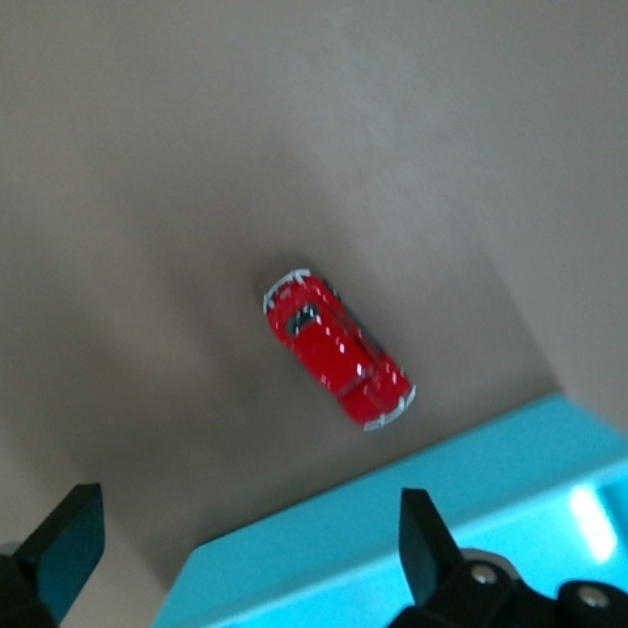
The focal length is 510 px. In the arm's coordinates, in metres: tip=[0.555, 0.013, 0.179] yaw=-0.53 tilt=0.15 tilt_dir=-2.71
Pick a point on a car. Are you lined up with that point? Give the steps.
Car: at (310, 321)
Where the gripper would land: (290, 355)
Gap right in the image ~ 0.012 m
Gap up in the image ~ 0.022 m
Image right, in the arm's axes = (cos(yaw), sin(yaw)) = (cos(-0.53), sin(-0.53)) = (0.863, -0.506)
Image up, in the arm's axes = (-sin(yaw), cos(yaw)) = (0.506, 0.863)
Move = gap right * image right + gap up * image up = 0.012 * (0.863, -0.506) + 0.022 * (0.506, 0.863) = (0.021, 0.013) m
Target = tip + move = (0.555, 0.013) + (0.021, 0.013) = (0.576, 0.026) m
Length of the move = sqrt(0.021**2 + 0.013**2) = 0.025 m
Lined up (within 0.02 m)? 0.025 >= 0.02, so no
